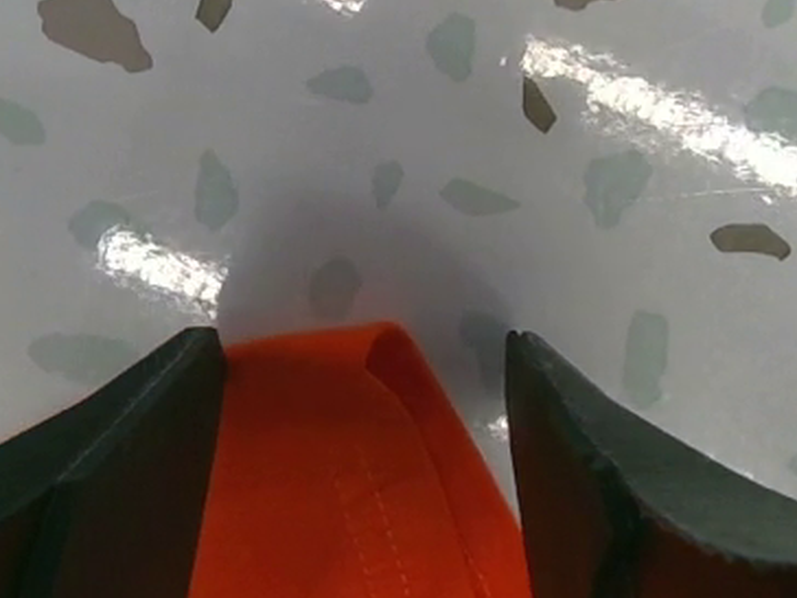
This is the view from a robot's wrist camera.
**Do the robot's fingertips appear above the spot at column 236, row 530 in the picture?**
yes

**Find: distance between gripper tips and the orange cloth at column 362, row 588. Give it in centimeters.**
5.1 cm

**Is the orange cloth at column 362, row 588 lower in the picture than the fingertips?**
yes

